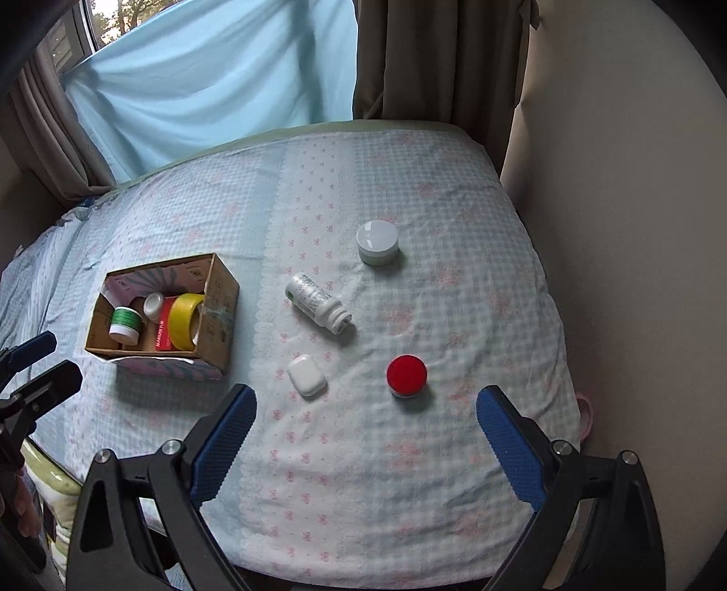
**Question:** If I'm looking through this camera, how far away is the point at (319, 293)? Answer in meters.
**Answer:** 0.400

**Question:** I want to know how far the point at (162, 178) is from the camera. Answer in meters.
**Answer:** 0.659

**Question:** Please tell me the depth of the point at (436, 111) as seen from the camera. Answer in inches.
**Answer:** 26.6

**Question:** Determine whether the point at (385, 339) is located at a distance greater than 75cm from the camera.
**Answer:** no

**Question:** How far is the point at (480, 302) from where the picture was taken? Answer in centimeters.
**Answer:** 41.5

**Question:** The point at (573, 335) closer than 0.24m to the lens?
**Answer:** no

